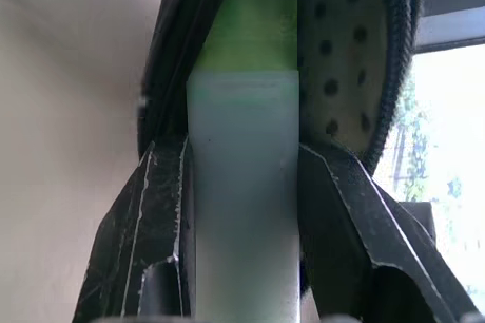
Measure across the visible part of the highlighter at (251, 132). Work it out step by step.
Actual size ≈ 2.3 cm
Endpoints: (189, 133), (297, 132)
Size in pixels = √((297 − 189)² + (133 − 132)²) = 108 px
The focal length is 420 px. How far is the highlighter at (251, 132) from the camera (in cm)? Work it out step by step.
Depth = focal length × actual size ÷ size in pixels = 420 × 2.3 ÷ 108 = 8.9 cm
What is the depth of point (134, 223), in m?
0.062
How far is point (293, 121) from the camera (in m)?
0.087
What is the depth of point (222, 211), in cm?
8.7
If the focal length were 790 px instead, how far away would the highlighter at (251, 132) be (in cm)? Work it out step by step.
Depth = focal length × actual size ÷ size in pixels = 790 × 2.3 ÷ 108 = 16.8 cm
